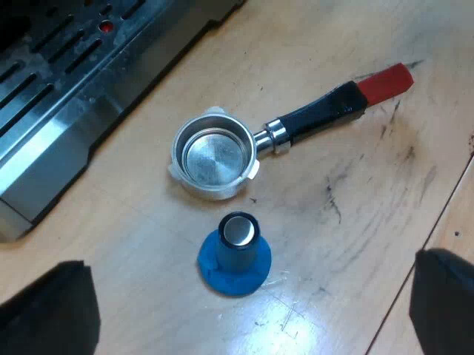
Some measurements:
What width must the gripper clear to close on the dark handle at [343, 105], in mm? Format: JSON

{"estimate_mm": 23}

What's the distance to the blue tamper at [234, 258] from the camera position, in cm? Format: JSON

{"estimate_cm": 26.6}

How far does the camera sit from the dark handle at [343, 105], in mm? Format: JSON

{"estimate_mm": 351}

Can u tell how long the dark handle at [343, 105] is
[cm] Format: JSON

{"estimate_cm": 6.9}

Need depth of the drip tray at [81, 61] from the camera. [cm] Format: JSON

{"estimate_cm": 31.7}

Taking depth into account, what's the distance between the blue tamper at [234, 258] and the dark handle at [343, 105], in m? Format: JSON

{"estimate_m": 0.160}

